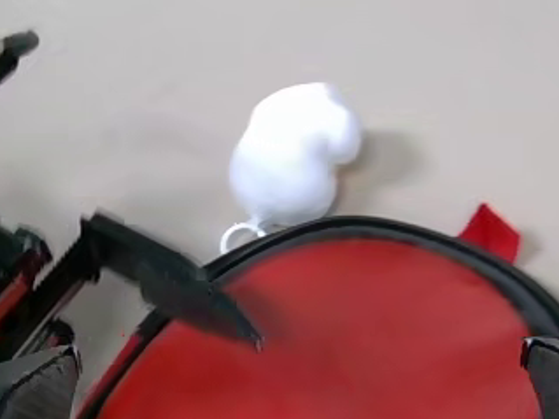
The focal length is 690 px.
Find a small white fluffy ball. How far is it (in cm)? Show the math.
Pixel: (293, 151)
Edge pixels: (234, 148), (335, 198)
Apparent size = √((335 - 234)² + (198 - 148)²) = 113 px
Physical size ≈ 5.0 cm
Depth = focal length · physical size / apparent size = 690 · 5.0 / 113 = 30.5 cm
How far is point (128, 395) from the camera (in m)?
0.264
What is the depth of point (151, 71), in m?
0.419
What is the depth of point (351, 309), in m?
0.258
